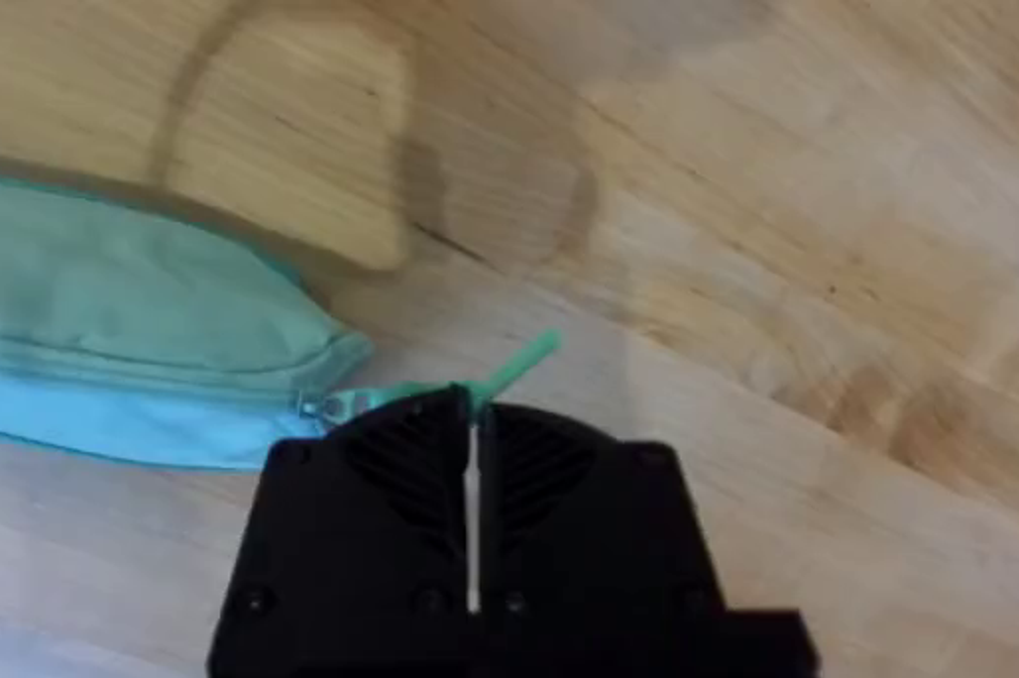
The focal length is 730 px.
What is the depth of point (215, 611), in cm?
31.1
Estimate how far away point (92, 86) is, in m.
0.231
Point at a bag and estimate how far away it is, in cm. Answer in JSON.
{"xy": [42, 316], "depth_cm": 22.7}
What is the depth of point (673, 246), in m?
0.272
